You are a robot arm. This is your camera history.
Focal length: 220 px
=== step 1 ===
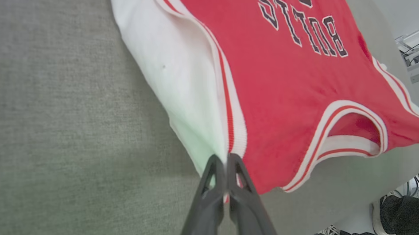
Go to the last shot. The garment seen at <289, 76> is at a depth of 212 millimeters.
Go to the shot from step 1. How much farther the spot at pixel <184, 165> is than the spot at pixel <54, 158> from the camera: 34 millimeters.
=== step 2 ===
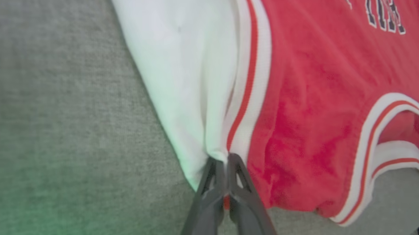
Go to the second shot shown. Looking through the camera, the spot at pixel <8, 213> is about 68 millimeters away.
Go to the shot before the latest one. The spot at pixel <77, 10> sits 157 millimeters from the camera.
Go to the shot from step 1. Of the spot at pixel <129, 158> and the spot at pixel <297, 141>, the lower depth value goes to the spot at pixel <129, 158>.
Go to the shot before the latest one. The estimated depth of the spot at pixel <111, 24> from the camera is 164 millimeters.
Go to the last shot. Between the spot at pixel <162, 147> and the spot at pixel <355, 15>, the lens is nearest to the spot at pixel <162, 147>.
